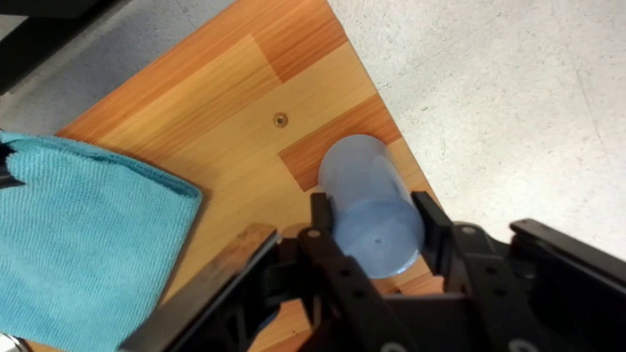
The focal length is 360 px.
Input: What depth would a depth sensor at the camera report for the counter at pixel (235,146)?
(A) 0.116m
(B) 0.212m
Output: B
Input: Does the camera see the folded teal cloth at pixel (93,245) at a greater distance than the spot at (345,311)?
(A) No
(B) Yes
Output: B
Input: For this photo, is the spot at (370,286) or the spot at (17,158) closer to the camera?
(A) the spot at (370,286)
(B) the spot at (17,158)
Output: A
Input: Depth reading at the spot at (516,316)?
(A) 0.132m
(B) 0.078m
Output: B
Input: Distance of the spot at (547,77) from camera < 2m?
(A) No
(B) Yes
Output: B
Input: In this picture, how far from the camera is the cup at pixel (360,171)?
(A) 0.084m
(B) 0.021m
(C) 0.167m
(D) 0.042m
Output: C
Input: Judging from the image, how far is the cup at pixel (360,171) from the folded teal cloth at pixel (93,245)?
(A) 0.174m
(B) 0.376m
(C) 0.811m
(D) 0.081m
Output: A
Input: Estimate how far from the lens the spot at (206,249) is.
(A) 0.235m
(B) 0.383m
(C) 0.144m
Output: A
